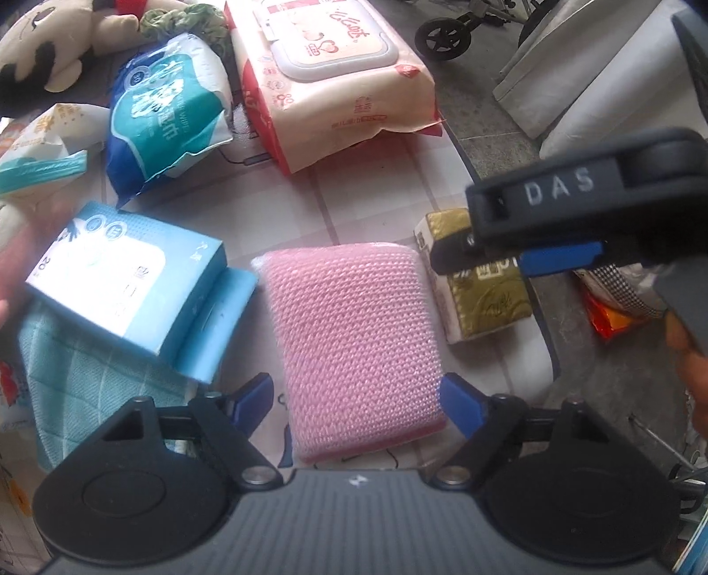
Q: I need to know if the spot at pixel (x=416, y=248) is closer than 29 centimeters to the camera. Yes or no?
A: yes
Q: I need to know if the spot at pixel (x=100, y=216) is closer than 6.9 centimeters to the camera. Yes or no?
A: no
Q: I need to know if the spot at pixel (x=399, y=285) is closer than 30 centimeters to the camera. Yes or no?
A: yes
